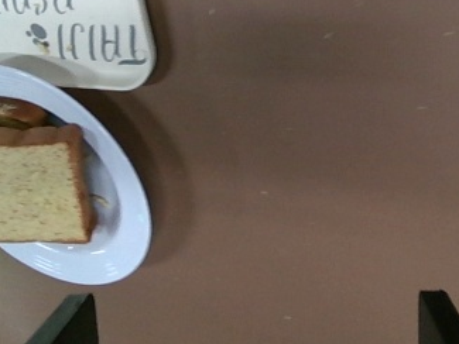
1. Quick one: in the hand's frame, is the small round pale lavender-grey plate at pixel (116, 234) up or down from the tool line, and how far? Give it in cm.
Down by 8.7 centimetres.
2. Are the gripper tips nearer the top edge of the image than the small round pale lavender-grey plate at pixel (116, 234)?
No.
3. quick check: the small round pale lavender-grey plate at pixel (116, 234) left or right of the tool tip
Left.
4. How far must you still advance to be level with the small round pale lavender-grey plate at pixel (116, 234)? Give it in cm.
About 29.3 centimetres.
